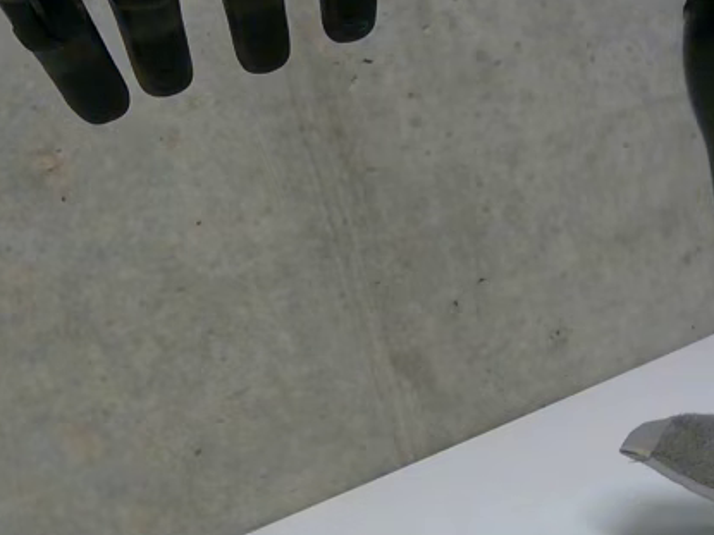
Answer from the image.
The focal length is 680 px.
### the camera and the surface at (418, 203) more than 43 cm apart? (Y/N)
Y

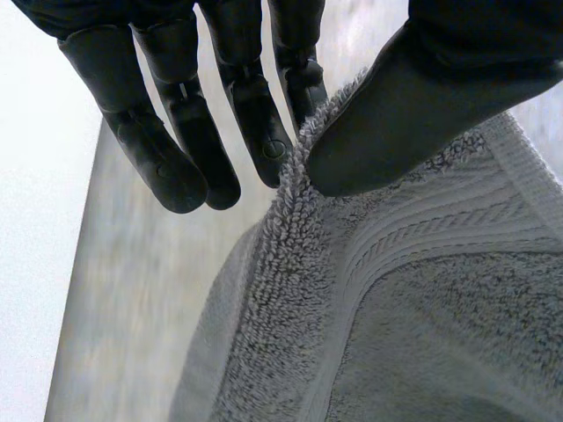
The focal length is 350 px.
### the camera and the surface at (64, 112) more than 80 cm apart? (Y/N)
N

